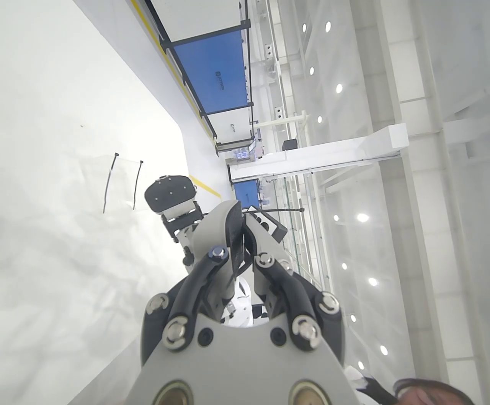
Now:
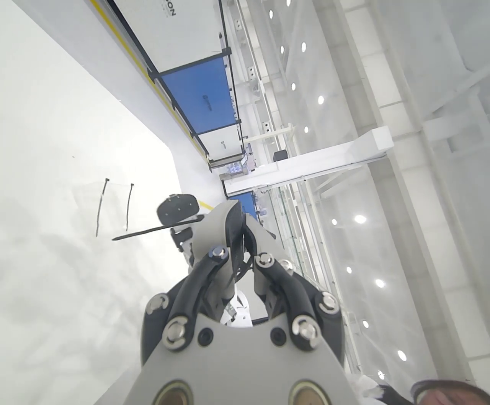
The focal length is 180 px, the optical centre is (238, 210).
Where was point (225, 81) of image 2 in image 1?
[241, 58]
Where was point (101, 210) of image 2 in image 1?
[108, 186]
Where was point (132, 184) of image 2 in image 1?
[141, 161]
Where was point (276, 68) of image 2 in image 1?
[295, 49]
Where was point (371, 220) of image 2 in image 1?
[373, 220]
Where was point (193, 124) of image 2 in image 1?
[203, 102]
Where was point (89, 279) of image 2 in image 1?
[93, 257]
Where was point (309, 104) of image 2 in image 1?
[326, 92]
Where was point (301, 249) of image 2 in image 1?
[300, 241]
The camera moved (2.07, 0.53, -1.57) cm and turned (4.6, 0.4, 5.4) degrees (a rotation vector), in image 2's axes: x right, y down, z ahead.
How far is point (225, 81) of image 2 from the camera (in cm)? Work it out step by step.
In image 1: (241, 58)
Lens distortion: too large to triangulate
Estimated depth ≈ 193.4 cm
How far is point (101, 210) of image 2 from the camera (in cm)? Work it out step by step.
In image 1: (108, 186)
Lens distortion: small
Without the rotation = (108, 186) rotated by (-4.6, -0.4, -5.4) degrees = (106, 213)
Parallax in x = 106 - 101 = 5 px, too small to triangulate
Estimated depth ≈ 32.5 cm
